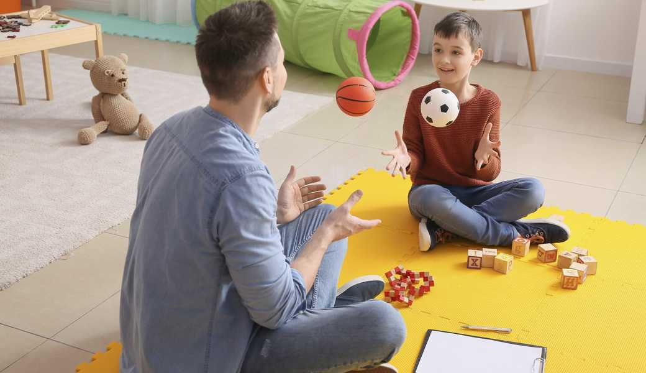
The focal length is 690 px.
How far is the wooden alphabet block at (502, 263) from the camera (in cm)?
214.6
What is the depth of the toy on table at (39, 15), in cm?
364.3
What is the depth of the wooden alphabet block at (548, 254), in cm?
220.1
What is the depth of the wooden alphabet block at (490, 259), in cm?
217.2
